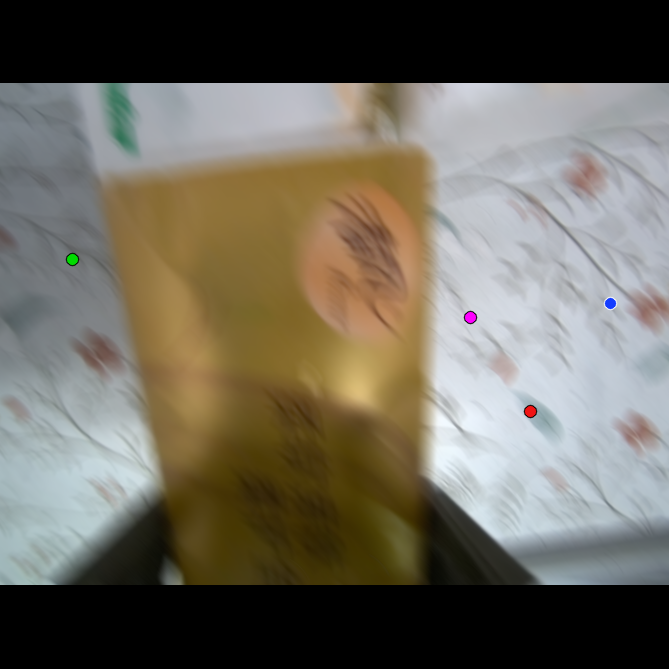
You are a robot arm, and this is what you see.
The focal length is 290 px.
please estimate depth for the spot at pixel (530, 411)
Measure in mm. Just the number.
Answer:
166
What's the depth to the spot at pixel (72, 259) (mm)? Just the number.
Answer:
123
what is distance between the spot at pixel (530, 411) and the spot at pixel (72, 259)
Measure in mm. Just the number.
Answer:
238
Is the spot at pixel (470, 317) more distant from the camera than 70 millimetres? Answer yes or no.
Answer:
yes
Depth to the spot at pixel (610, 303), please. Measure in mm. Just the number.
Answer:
161
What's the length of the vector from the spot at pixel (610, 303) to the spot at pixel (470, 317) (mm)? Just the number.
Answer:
70
